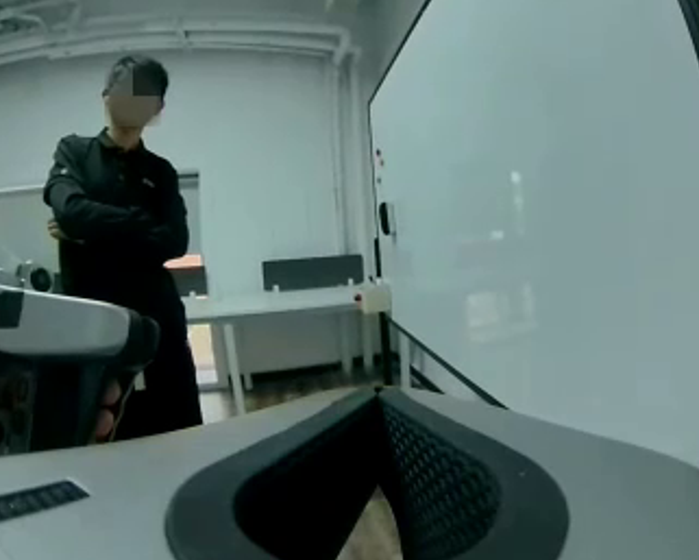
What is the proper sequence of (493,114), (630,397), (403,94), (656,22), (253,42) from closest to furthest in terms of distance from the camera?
(656,22) → (630,397) → (493,114) → (403,94) → (253,42)

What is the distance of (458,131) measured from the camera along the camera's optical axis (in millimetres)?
598

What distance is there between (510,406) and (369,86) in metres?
2.89

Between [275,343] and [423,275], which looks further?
[275,343]

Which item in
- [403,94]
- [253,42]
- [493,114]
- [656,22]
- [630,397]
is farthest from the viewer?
[253,42]

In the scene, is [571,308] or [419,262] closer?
[571,308]

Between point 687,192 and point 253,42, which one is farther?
point 253,42

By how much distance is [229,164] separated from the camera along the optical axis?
2499 mm

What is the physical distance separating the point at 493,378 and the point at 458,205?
35.7cm

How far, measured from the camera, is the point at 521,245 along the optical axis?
18.67 inches

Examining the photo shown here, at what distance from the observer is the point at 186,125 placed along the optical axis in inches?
94.37

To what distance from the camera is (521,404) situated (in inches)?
20.60

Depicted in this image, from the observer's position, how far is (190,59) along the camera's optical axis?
2316 mm

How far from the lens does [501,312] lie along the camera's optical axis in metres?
0.55

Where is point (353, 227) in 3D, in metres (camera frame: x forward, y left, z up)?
(2.751, -0.033, 0.438)

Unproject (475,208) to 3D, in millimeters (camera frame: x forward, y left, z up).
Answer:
(586, -241, 134)

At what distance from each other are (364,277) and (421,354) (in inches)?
30.51

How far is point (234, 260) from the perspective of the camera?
256.6 centimetres

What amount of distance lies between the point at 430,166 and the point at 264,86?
240.0cm

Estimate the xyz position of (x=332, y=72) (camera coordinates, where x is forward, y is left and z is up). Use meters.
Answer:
(2.564, 0.193, 1.821)

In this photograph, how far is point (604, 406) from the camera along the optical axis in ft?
1.14

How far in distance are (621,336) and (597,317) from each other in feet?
0.13

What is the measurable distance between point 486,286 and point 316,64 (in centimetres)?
282.4
